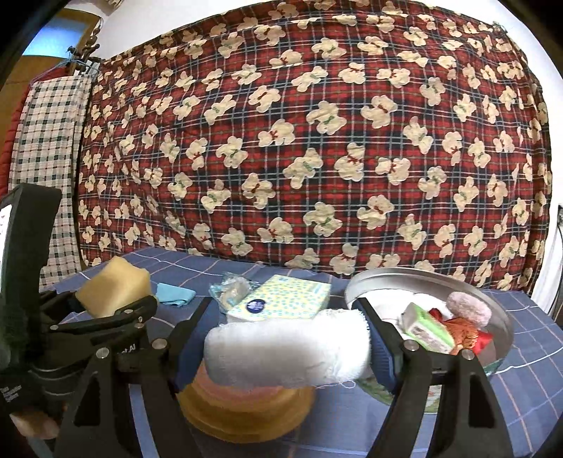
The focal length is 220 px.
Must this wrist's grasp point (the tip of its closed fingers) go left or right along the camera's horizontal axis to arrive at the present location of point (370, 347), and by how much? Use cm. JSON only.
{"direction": "right", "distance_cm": 3.7}

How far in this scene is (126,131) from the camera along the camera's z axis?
491 mm

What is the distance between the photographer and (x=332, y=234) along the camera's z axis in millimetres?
445

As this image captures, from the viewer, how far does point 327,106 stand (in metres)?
0.365

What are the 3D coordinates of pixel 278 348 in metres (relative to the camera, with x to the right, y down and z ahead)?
(-0.002, 0.043, 0.082)

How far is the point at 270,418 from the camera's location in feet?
0.355

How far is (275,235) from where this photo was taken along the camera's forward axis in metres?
0.469

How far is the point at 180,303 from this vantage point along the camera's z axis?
308mm

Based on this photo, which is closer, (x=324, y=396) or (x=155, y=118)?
(x=324, y=396)

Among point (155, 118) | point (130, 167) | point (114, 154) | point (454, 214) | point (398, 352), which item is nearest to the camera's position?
point (398, 352)

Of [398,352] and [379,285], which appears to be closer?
[398,352]

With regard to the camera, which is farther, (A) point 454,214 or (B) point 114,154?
(B) point 114,154

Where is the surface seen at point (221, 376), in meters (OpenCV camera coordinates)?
(-0.027, 0.059, 0.080)

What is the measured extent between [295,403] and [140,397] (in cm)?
15.3

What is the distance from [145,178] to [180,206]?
0.156 metres

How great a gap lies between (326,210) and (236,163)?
0.697ft

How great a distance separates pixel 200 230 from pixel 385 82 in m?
0.552

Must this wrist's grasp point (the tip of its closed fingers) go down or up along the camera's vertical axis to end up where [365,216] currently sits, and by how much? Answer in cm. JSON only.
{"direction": "up", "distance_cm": 8.9}

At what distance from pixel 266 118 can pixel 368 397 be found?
49.1 centimetres

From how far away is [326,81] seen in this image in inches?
13.99

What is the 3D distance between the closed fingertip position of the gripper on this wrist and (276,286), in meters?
0.170

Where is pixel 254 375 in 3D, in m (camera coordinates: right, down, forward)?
(-0.012, 0.056, 0.078)

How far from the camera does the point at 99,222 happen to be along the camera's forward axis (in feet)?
2.073

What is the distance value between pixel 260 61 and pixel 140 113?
15.49 inches

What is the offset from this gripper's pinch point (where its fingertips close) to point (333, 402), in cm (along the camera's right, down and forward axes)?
(4.7, 12.0, 3.6)

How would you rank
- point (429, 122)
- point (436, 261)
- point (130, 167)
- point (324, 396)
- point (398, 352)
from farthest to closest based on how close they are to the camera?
point (130, 167)
point (436, 261)
point (429, 122)
point (324, 396)
point (398, 352)

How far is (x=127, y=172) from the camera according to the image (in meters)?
0.530
